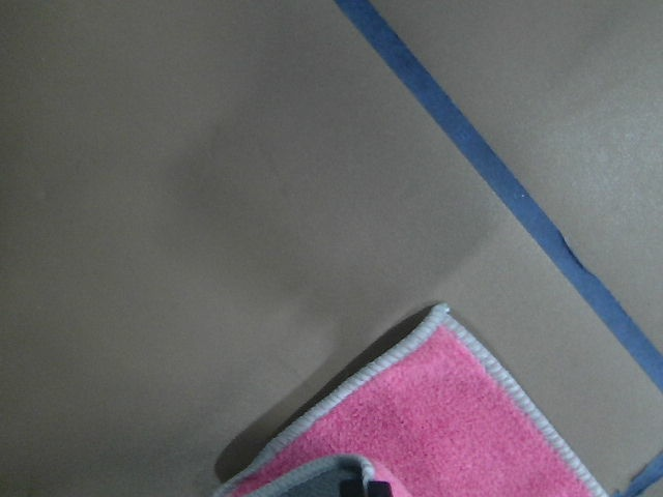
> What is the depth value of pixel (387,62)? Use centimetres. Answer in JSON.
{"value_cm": 18.9}
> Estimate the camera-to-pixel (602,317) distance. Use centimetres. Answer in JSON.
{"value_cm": 20.6}
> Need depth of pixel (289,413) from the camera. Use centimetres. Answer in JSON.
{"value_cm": 20.2}
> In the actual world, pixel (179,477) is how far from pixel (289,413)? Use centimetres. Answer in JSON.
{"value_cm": 5.4}
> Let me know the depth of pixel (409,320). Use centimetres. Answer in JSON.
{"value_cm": 20.1}
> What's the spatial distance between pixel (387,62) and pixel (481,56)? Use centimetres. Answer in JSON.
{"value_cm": 3.7}
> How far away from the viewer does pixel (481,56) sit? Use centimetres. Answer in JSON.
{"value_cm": 19.1}
